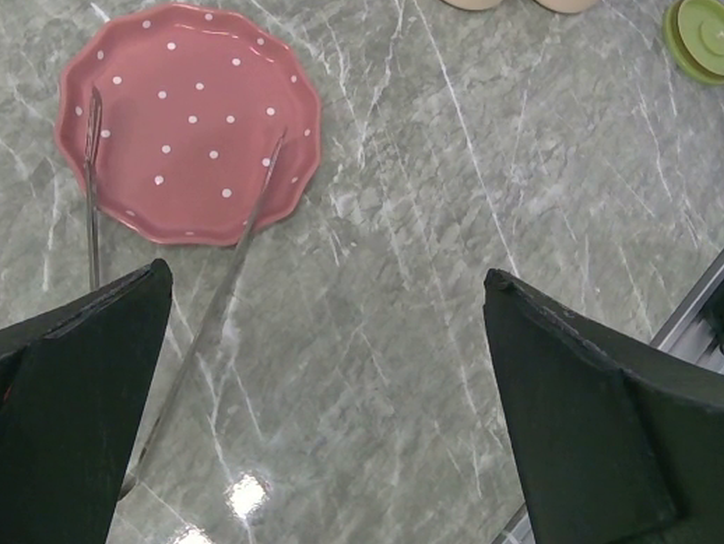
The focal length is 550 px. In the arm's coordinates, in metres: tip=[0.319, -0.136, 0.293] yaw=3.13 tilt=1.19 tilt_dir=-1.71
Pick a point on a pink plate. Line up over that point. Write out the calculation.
Pink plate: pixel (201, 91)
Where the gripper would land: (230, 340)
Gap right in the picture ≈ -0.037 m
Gap up in the picture ≈ 0.192 m
Picture right, in the arm's axes = (cos(yaw), sin(yaw)) = (cos(3.13), sin(3.13)) = (-1.000, 0.012)
Picture up, in the arm's axes = (-sin(yaw), cos(yaw)) = (-0.012, -1.000)
Move = gap right · picture right + gap up · picture up = -0.037 · (-1.000, 0.012) + 0.192 · (-0.012, -1.000) = (0.035, -0.192) m
Goal = tip + move = (0.319, -0.136) + (0.035, -0.192) = (0.354, -0.328) m
Distance to move = √(0.035² + (-0.192)²) = 0.195 m
Already lined up (within 0.02 m)? 0.195 ≥ 0.02, so no
